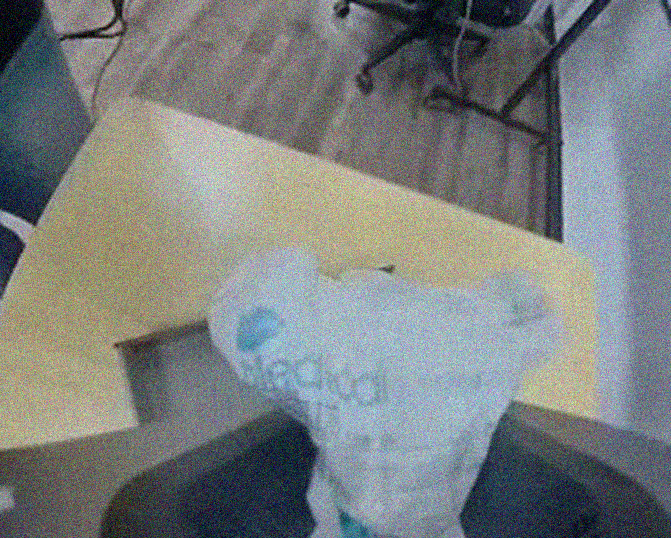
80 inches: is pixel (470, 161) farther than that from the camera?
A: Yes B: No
B
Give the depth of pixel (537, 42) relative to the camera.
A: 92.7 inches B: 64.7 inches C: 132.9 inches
B
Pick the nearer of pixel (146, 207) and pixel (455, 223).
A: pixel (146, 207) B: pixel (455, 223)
A
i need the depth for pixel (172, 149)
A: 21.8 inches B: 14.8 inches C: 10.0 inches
B
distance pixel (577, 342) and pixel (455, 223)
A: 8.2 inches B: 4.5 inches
A
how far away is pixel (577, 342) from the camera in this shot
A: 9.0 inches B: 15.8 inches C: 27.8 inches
B
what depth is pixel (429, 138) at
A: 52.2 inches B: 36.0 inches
A
